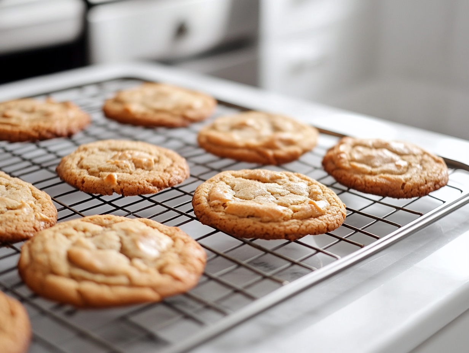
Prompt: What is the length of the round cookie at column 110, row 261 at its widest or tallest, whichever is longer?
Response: 8.4cm.

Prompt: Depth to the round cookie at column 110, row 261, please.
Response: 36.2cm.

